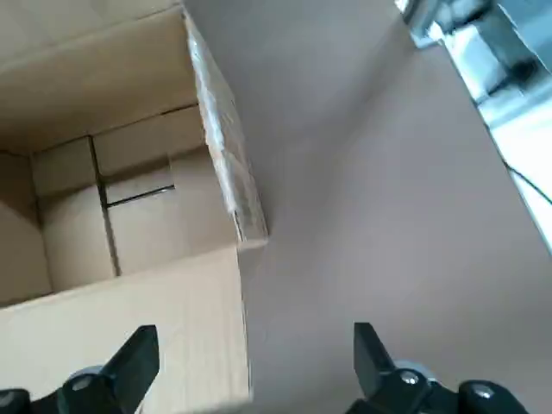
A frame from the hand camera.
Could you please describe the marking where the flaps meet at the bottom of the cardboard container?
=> Dark, narrow seams run between the flaps.
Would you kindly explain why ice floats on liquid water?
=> Ice floats because it is less dense than liquid water.
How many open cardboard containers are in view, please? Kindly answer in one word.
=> One
Distance of the box at [130, 198] from camera < 1000 mm? Reply YES or NO.
=> YES
Estimate how far from the lens the spot at pixel [427, 161] is. No need to be exact.
=> 469 mm
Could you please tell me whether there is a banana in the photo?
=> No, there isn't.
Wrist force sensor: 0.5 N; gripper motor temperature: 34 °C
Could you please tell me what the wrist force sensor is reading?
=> 0.5 N
